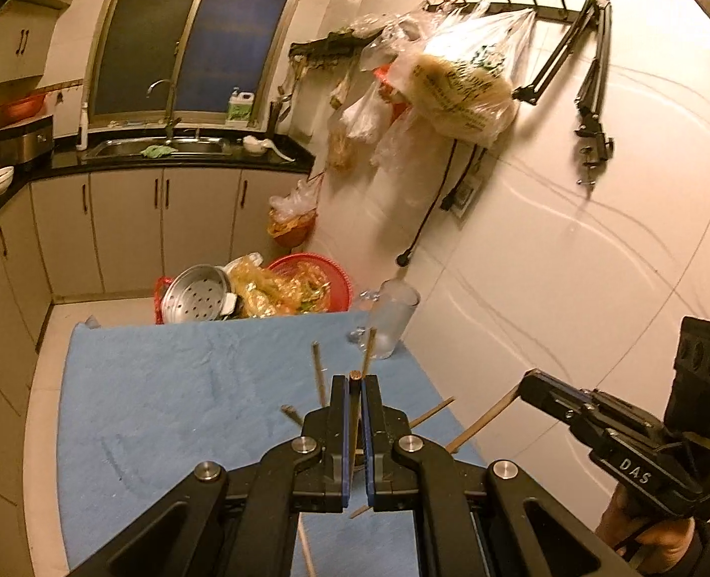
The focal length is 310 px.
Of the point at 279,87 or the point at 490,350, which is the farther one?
the point at 279,87

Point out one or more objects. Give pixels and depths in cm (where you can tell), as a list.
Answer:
- brown wooden chopstick [352, 427]
- tiled wall [575, 261]: 44.6 cm
- metal steamer pot [199, 299]: 85.4 cm
- red basket [319, 281]: 106.5 cm

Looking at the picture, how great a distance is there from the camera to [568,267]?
1.508 feet

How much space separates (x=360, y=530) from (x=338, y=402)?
1.226 ft

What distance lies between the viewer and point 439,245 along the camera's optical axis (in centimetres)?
74.7

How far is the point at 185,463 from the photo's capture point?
0.326 metres

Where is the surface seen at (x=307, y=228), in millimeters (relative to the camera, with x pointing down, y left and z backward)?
(-277, 216, -1390)

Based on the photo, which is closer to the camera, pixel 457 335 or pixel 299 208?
pixel 457 335

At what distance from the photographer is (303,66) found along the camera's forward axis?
136.6 cm

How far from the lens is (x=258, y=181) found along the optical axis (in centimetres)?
132.4

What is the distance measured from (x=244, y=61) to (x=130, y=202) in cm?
107.0

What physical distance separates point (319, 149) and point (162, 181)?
738 mm

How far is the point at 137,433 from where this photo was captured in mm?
327

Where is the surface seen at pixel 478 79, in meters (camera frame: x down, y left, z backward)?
(-0.378, -0.221, -0.426)

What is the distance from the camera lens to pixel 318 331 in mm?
636

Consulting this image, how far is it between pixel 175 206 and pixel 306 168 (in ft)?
2.114

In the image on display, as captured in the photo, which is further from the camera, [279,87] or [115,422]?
[279,87]

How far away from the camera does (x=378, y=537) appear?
1.069 feet
